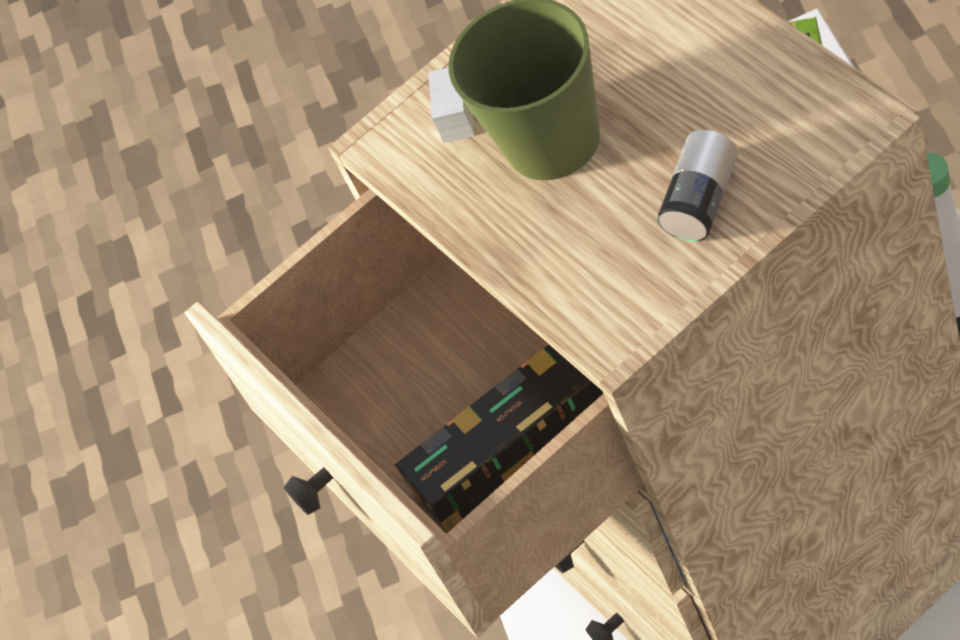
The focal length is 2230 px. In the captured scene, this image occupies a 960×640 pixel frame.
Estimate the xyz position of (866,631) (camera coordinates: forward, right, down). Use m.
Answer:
(1.761, 0.305, 0.245)

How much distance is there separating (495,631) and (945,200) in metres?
1.367

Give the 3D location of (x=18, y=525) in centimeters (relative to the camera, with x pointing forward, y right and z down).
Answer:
(322.7, -66.6, 29.7)

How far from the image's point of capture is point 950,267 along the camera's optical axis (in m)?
1.741

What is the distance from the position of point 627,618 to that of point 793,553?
22.2 centimetres

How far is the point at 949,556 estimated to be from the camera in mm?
1782

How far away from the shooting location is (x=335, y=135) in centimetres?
346.7

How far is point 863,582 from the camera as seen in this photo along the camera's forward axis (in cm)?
170.4

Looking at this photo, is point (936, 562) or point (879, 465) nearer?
point (879, 465)

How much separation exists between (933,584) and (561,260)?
1.884 feet

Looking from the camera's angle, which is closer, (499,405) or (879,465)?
(499,405)

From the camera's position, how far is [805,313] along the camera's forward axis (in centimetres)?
141.3

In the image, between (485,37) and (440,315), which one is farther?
(440,315)

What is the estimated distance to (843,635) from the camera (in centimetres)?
173.6

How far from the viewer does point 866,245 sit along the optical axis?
4.638 ft

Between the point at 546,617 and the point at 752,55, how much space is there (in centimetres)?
64.8

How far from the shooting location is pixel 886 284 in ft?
4.789
